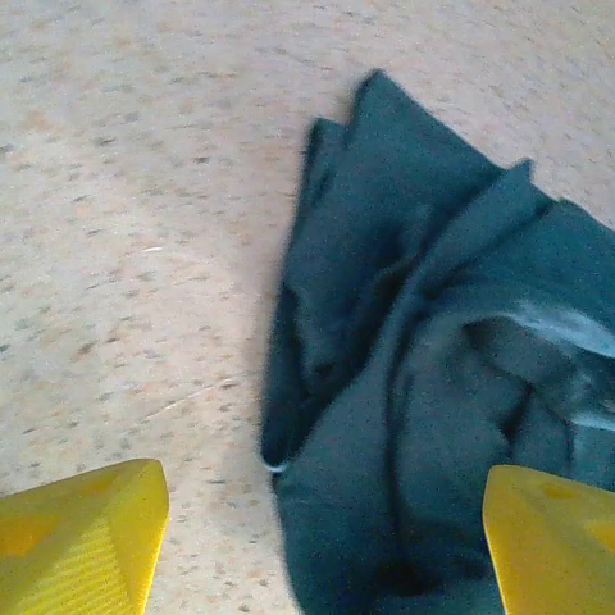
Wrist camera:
### Give the along-axis distance from the fingertip plane to the fabric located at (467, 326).
A: 87 mm
B: 34 mm
C: 55 mm
A

### How far left/right must the TCP travel to sit in line with the fabric?
A: left by 50 mm
B: right by 50 mm
B

